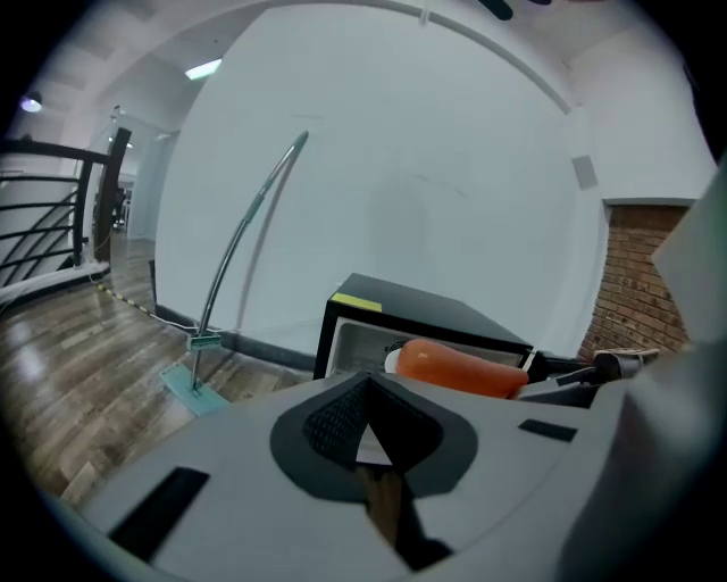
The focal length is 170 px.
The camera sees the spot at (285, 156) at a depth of 465 mm.
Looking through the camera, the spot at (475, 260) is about 629 mm away.
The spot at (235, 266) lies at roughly 565 mm from the camera.
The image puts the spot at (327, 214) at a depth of 558 mm.
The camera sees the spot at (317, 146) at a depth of 500 mm.
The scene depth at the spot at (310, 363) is 679 mm.
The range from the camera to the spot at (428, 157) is 534 mm.
